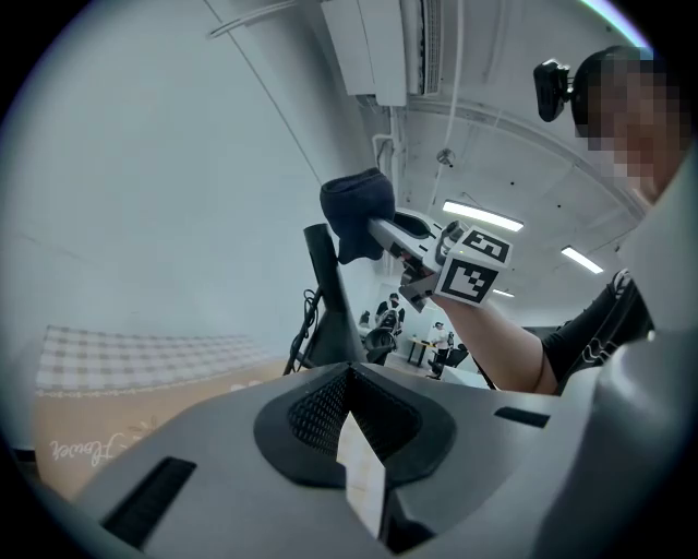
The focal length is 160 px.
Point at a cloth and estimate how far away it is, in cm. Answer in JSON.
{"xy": [357, 212], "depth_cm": 21.2}
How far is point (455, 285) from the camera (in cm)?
17.5
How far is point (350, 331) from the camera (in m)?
0.282
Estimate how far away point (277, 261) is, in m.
1.206
